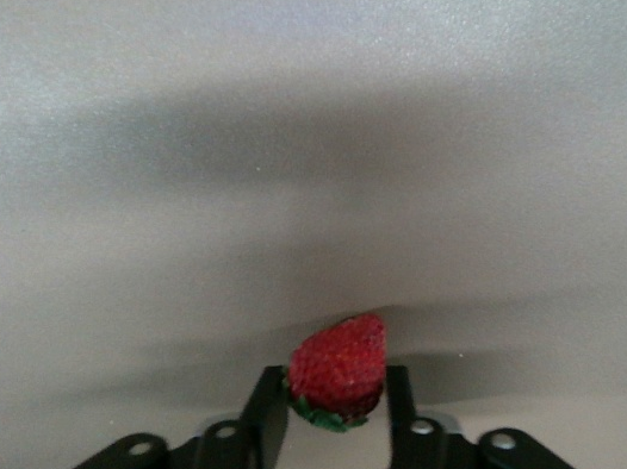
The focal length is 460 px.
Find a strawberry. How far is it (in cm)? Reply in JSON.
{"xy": [335, 374], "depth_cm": 13.4}
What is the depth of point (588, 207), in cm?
13.9
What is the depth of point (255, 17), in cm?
12.7
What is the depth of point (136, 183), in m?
0.145
